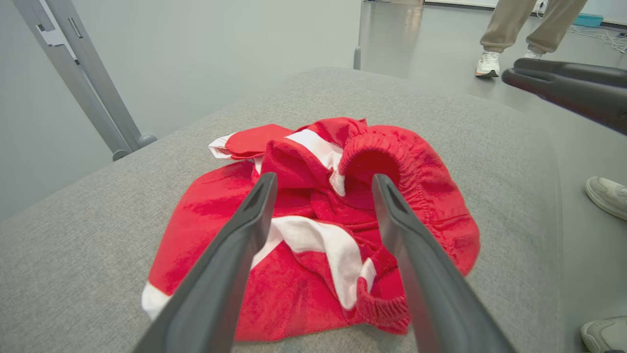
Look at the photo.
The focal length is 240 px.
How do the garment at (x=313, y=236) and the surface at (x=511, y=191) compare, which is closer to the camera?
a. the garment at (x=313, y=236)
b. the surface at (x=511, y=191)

a

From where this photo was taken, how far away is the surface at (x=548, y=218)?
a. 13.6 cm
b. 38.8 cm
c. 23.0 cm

c

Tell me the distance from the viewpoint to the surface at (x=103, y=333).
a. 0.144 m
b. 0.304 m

a

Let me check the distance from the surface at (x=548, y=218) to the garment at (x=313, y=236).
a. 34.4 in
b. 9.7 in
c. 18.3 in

b

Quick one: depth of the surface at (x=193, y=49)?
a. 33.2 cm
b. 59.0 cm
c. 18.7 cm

b

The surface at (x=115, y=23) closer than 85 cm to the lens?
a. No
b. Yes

b

